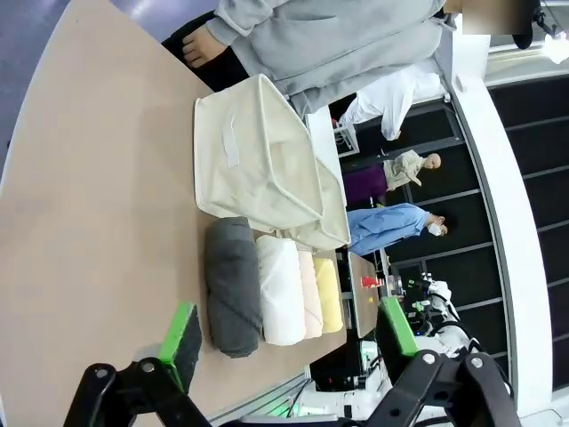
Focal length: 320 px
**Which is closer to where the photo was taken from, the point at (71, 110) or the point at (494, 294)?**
the point at (71, 110)

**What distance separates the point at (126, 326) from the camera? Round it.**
1 ft

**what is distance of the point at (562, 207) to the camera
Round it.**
11 ft

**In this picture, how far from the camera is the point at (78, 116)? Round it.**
1 ft

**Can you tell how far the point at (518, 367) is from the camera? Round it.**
11 ft

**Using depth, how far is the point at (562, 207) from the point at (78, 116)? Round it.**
17 ft

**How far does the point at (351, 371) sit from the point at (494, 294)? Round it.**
10 ft

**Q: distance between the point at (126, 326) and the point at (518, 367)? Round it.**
16 ft

